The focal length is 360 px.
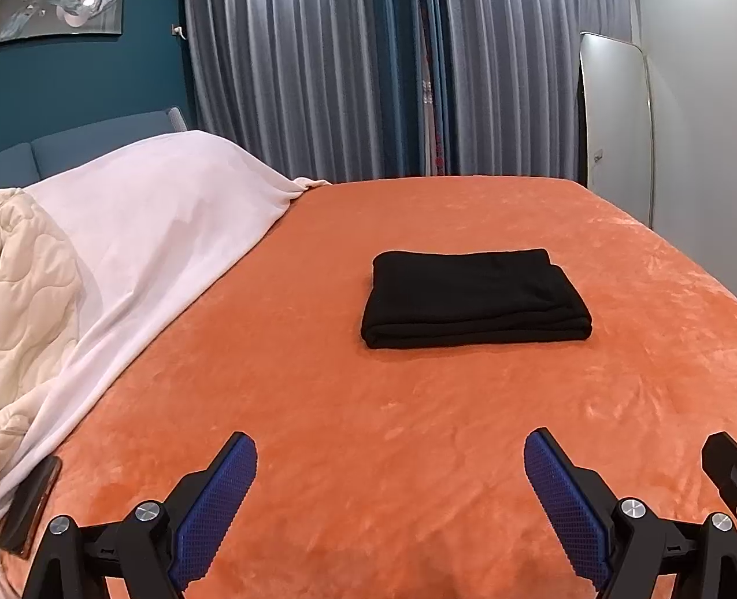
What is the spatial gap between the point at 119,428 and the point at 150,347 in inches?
7.85

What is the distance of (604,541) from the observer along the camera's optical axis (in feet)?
0.178

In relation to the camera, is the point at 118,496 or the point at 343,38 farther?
the point at 343,38

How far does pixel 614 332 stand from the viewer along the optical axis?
0.440 metres

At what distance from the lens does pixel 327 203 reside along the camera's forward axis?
50.35 inches

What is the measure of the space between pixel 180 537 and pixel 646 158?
249.6cm

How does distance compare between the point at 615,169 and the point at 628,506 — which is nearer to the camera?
the point at 628,506

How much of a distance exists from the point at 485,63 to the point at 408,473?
2.117 metres

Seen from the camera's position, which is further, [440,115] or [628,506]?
[440,115]

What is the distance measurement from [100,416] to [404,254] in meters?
0.575

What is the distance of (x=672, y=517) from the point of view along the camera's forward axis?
0.619 feet

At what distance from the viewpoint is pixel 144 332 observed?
56.1cm

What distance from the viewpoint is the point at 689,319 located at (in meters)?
0.440

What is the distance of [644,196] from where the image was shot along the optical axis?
1.693 metres

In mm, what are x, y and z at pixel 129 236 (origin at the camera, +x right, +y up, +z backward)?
(-494, 141, -614)

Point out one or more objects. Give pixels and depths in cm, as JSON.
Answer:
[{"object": "bed", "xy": [678, 355], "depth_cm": 37.1}, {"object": "black pants", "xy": [473, 297], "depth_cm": 49.0}]

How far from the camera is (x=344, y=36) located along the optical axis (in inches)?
69.74

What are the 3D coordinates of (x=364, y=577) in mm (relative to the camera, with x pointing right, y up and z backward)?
(-8, -210, -213)
